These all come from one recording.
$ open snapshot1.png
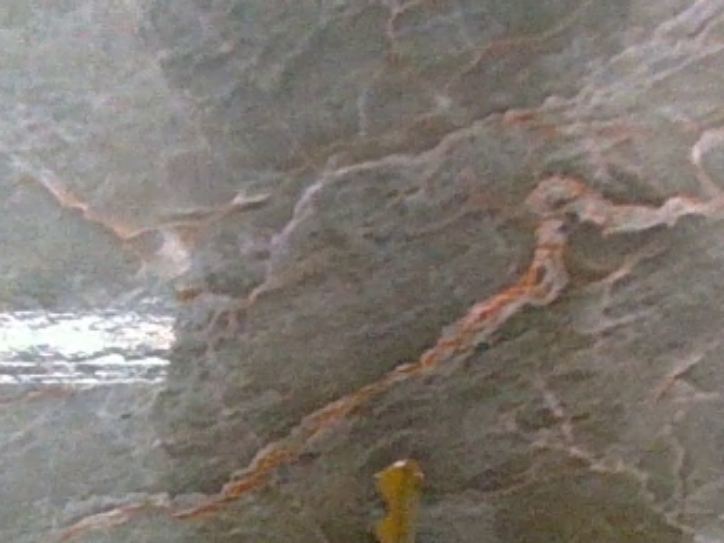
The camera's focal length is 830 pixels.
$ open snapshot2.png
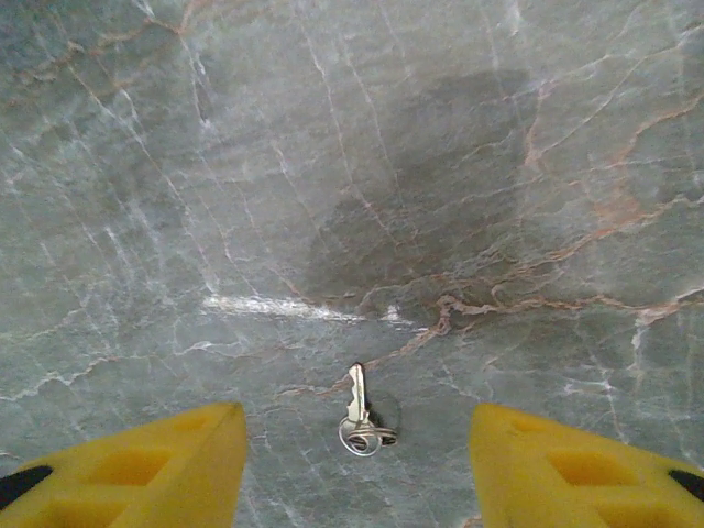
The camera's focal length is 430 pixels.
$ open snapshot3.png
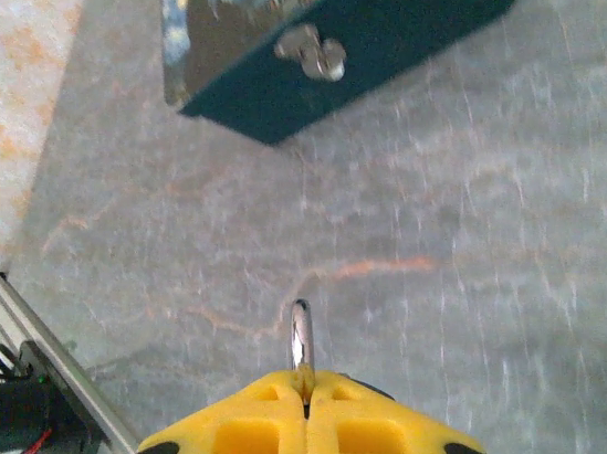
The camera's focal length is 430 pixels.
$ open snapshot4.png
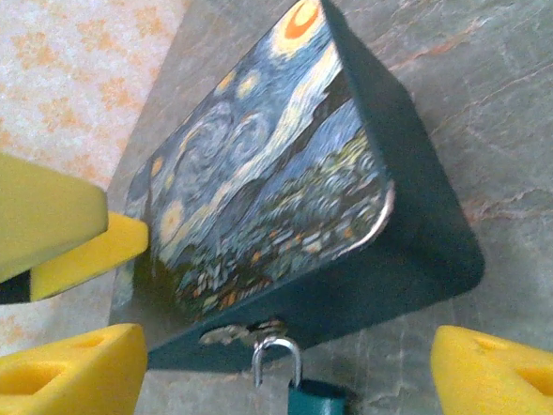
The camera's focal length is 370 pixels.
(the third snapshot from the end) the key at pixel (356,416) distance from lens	130 mm
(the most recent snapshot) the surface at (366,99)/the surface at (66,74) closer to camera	the surface at (366,99)
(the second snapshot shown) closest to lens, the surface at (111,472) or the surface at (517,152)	the surface at (111,472)
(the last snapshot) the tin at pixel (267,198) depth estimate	131 mm
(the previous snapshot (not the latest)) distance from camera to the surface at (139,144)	407 mm
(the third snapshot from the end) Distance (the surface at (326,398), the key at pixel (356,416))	11 mm
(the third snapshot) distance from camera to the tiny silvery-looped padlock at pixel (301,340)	89 mm
